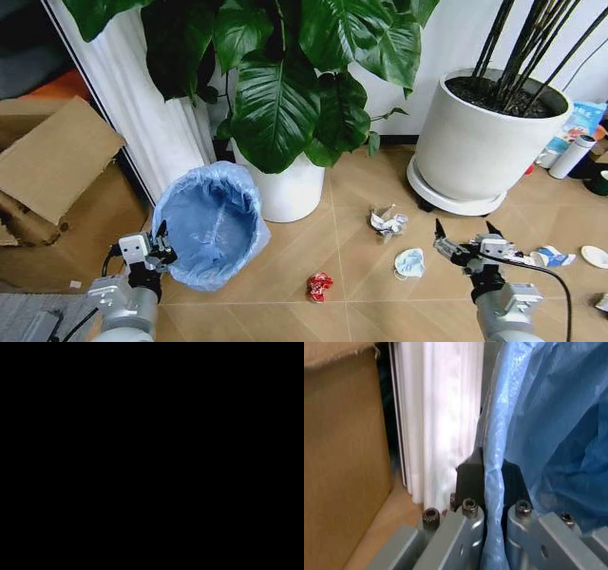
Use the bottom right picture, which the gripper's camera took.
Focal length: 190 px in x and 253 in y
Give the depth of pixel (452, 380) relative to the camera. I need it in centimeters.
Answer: ~48.6 cm
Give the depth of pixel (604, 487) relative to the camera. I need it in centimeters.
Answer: ~21.8 cm
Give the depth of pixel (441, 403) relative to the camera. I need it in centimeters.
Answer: ~49.6 cm
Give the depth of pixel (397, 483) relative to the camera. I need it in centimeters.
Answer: ~73.0 cm
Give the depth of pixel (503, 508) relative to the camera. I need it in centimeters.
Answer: ~9.6 cm
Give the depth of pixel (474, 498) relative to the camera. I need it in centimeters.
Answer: ~10.1 cm
